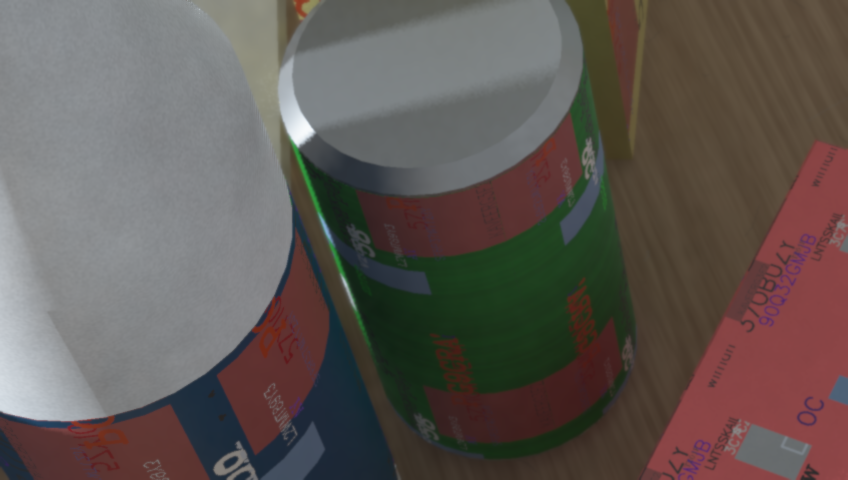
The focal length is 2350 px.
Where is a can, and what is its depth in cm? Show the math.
Location: (467, 213)
Edge pixels: (331, 247), (610, 193)
Apparent size = √((610 − 331)² + (247 − 193)²) = 284 px
Actual size ≈ 6.4 cm
Depth = focal length × actual size ÷ apparent size = 2350 × 6.4 ÷ 284 = 53.0 cm
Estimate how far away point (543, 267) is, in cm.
51.4
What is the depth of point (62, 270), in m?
0.39
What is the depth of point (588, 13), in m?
0.57
